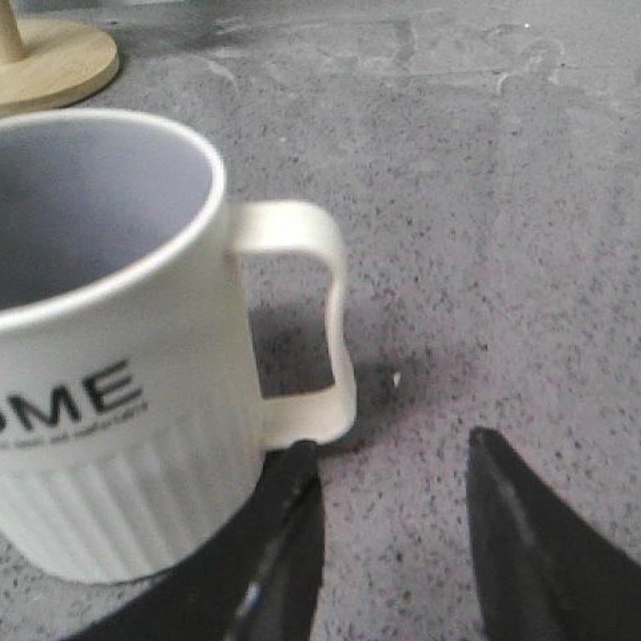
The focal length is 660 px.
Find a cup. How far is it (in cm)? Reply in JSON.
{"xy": [122, 423], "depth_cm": 13.6}
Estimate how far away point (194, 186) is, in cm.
15.9
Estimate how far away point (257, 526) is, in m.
0.08
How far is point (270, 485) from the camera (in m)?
0.10
